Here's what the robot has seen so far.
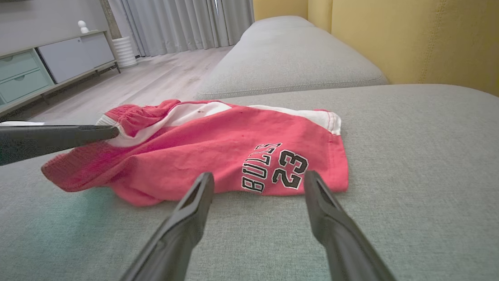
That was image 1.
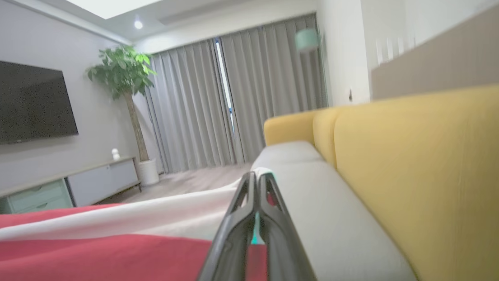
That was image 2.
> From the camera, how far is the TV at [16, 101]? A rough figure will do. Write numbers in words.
one hundred ninety-seven centimetres
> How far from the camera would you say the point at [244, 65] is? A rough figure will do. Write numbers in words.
three hundred sixty-four centimetres
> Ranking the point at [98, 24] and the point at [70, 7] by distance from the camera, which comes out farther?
the point at [98, 24]
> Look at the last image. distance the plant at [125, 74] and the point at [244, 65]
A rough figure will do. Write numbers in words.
one hundred seventy centimetres
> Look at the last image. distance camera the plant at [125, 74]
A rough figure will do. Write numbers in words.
three hundred four centimetres
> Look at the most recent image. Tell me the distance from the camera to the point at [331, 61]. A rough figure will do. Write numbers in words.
two hundred seventy-four centimetres
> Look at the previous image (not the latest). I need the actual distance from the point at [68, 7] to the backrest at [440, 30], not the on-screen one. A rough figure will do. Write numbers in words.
three hundred forty-eight centimetres
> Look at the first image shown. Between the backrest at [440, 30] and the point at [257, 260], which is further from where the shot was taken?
the backrest at [440, 30]
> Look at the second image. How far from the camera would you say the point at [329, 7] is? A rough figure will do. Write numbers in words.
two hundred forty-five centimetres
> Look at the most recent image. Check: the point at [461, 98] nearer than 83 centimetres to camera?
yep
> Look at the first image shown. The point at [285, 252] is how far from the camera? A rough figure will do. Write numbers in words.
sixteen centimetres
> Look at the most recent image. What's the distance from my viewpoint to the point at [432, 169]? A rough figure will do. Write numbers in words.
forty-two centimetres
